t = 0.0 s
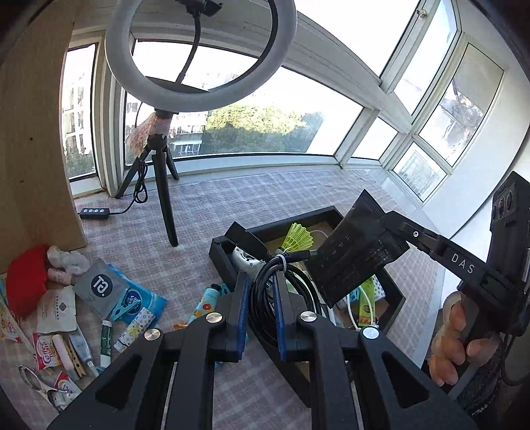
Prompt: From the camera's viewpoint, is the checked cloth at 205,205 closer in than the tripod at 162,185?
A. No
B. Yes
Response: A

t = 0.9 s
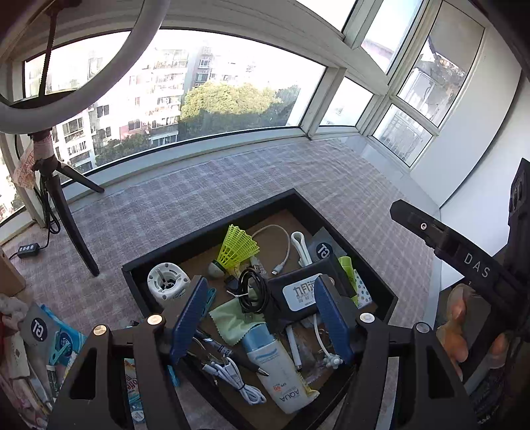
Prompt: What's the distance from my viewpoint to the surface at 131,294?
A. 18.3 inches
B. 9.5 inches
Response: B

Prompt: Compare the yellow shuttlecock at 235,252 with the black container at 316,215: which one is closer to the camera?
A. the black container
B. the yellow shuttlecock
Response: B

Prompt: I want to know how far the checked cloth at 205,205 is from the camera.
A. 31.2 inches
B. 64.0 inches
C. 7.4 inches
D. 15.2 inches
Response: D

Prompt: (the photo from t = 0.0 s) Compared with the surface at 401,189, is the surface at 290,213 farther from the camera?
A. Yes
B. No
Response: B

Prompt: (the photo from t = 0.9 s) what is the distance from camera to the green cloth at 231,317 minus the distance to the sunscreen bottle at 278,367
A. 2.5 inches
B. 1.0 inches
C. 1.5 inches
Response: C

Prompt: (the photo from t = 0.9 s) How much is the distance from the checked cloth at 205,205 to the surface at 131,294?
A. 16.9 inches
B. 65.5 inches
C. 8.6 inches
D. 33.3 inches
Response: C

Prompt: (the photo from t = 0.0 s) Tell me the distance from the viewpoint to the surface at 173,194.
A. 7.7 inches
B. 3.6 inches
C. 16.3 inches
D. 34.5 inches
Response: C

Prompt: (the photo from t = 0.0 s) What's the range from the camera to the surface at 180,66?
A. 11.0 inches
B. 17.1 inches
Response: A

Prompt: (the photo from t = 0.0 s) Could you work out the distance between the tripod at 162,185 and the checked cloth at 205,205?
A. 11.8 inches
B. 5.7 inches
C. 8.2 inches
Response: B

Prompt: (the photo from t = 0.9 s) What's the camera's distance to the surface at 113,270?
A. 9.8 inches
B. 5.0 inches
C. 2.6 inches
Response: A

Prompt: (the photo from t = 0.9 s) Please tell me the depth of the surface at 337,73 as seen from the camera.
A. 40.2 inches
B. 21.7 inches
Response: B

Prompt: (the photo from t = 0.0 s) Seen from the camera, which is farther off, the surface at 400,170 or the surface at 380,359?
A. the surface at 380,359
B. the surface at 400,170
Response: B

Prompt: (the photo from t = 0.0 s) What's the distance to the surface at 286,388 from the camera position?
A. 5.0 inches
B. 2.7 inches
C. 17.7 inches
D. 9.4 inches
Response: D

